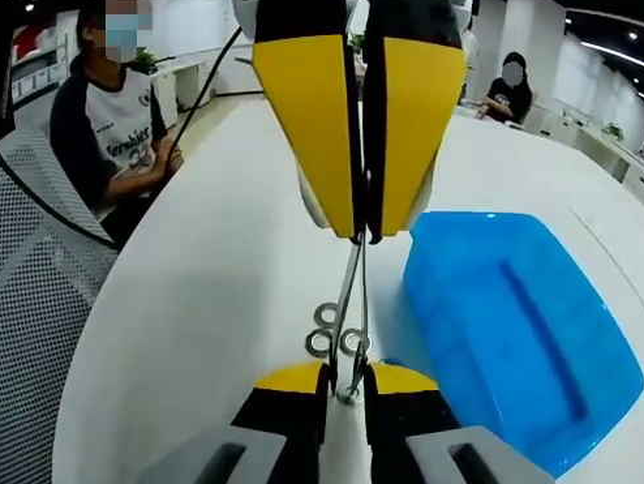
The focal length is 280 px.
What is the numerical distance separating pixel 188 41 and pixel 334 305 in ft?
16.107

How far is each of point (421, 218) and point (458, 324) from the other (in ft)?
0.245

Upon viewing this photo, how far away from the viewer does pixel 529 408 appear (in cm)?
10.7

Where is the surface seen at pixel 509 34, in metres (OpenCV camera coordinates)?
(2.658, -3.103, 2.479)

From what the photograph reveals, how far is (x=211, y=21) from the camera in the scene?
3038 mm

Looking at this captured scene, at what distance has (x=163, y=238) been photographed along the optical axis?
0.725 ft

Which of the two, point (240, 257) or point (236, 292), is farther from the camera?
point (240, 257)

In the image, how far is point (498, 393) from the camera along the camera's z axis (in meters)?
0.120

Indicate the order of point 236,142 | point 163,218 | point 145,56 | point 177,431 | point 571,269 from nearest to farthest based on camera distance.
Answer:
point 177,431, point 571,269, point 163,218, point 236,142, point 145,56

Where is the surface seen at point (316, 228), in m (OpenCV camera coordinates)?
(-0.005, -0.011, 0.237)

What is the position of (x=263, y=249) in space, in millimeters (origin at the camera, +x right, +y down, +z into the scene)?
(-46, 6, 215)

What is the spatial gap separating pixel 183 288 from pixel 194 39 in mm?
4817

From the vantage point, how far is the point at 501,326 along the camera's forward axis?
157 millimetres

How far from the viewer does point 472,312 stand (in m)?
0.168

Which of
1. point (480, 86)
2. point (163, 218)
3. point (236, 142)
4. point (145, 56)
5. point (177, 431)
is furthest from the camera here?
point (480, 86)

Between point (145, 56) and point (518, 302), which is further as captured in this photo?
point (145, 56)

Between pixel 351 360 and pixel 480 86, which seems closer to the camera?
pixel 351 360

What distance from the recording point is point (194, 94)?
132.02 inches

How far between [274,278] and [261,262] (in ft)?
0.063

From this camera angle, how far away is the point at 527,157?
0.448 m

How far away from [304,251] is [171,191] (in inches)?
7.36

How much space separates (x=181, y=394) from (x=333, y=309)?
4.28 inches

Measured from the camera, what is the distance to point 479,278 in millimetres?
191
